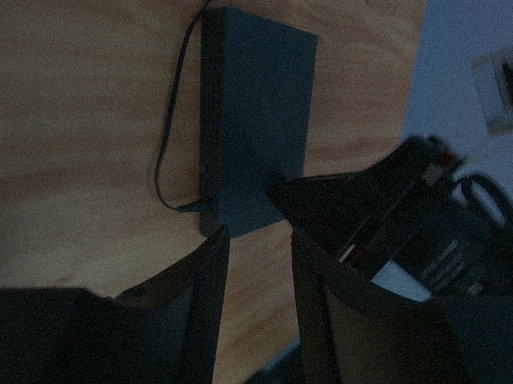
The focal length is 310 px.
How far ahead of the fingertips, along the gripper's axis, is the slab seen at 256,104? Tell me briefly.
Something like 4.5in.

